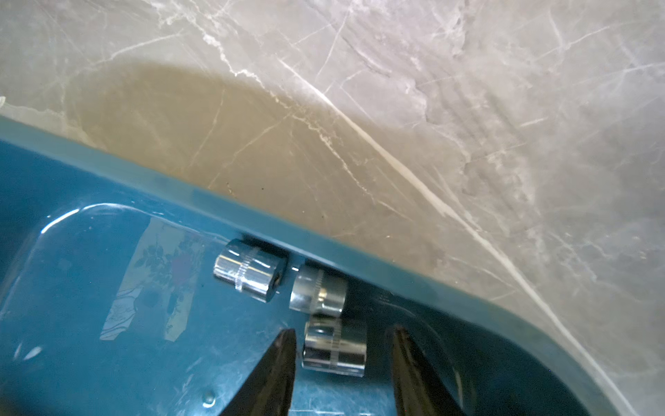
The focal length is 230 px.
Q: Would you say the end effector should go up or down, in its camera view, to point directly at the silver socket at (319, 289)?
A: Up
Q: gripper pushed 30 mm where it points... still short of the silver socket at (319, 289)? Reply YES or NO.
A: NO
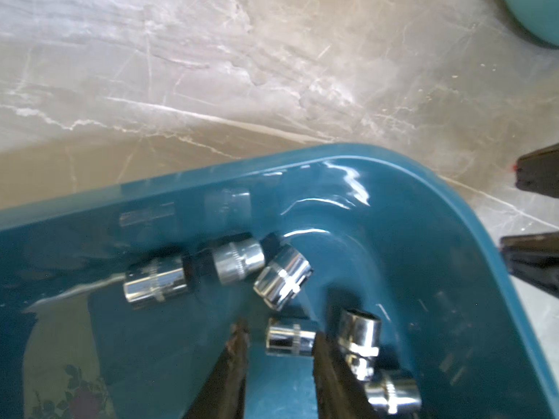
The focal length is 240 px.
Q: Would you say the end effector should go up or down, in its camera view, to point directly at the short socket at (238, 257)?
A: Up
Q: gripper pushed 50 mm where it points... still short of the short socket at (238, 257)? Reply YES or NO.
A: NO
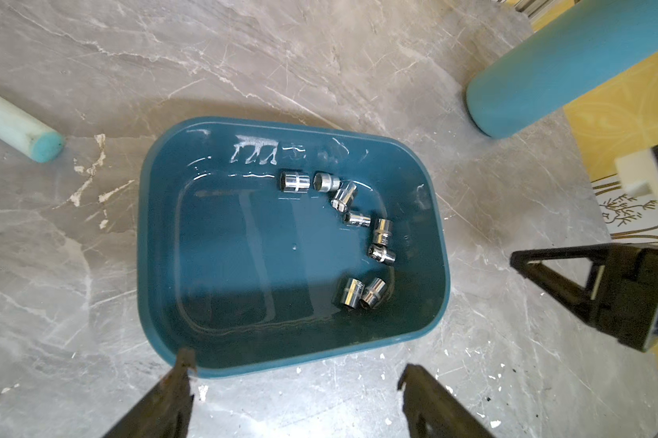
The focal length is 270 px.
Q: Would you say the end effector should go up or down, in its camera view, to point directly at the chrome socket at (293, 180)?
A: Up
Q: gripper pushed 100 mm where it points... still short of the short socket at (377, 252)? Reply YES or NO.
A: YES
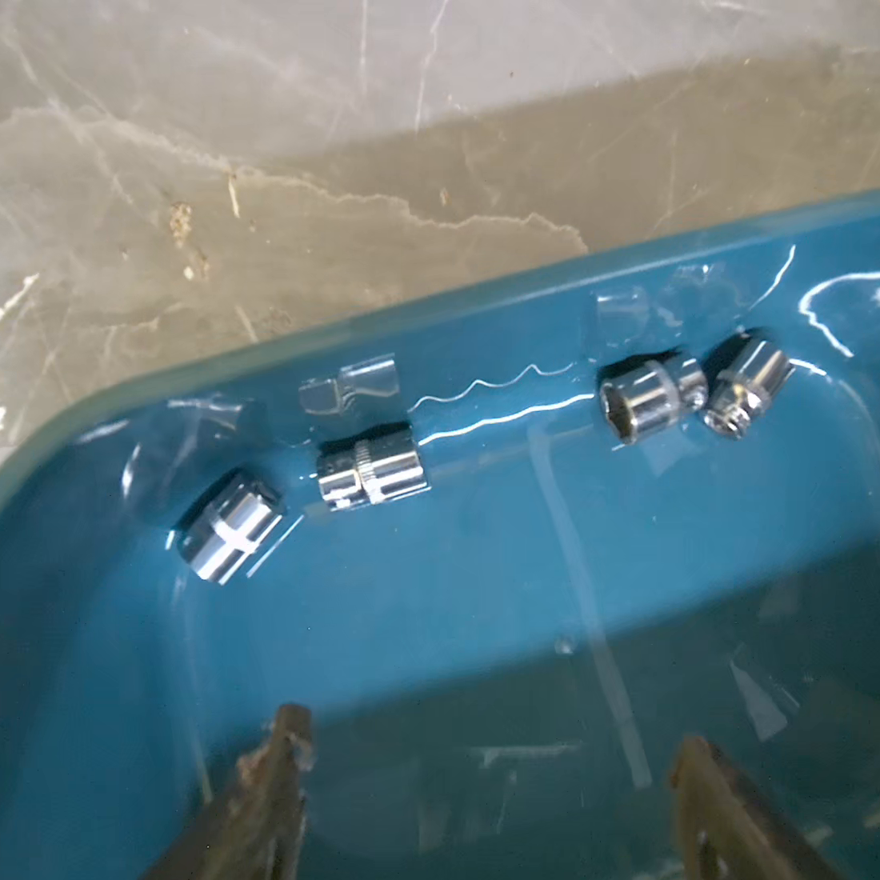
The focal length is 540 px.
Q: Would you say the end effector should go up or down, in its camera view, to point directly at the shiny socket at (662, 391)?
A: Up
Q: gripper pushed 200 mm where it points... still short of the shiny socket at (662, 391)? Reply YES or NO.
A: NO
